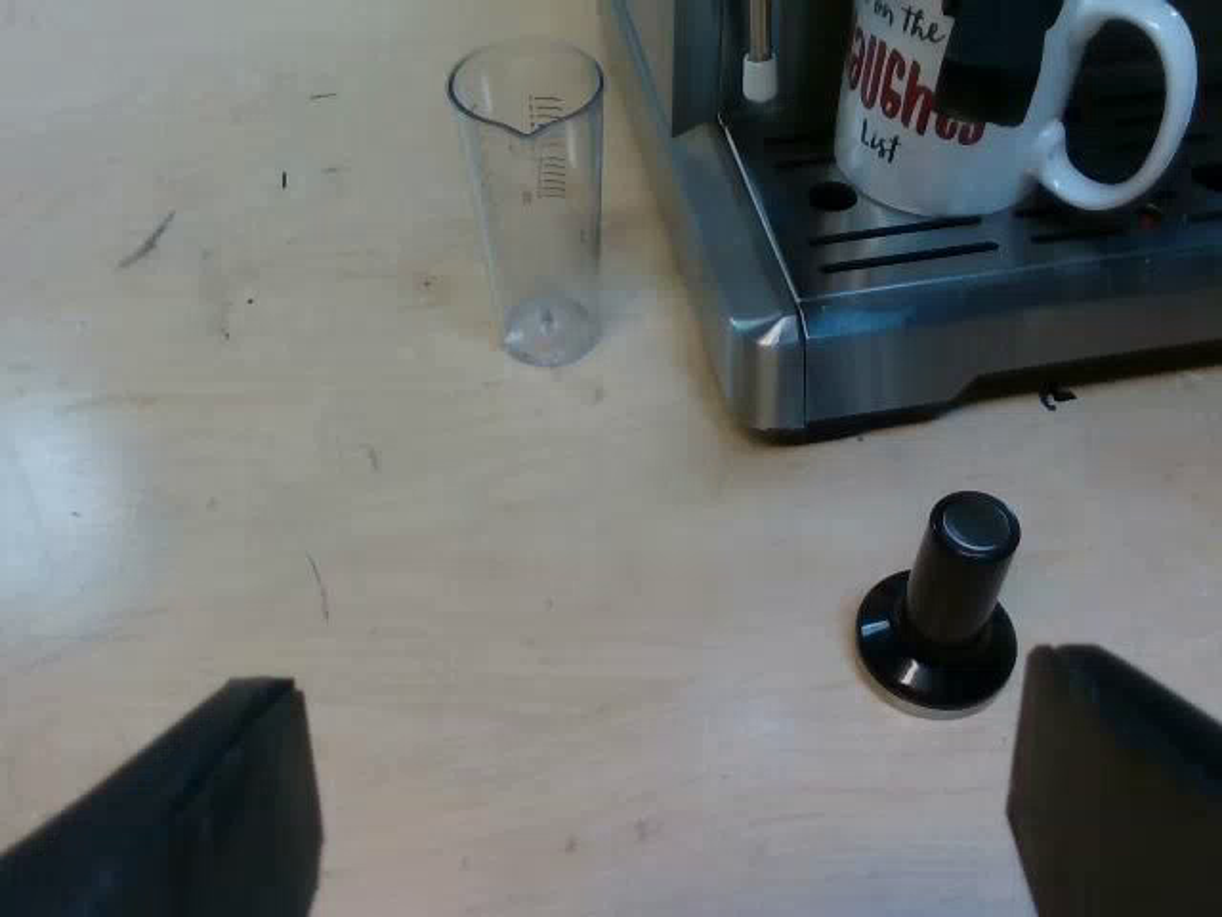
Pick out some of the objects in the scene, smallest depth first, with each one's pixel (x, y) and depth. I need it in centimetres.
1. black coffee tamper: [936, 635], 35.1 cm
2. silver espresso machine: [825, 310], 39.9 cm
3. clear plastic measuring cup: [529, 111], 41.0 cm
4. white mug: [892, 144], 41.0 cm

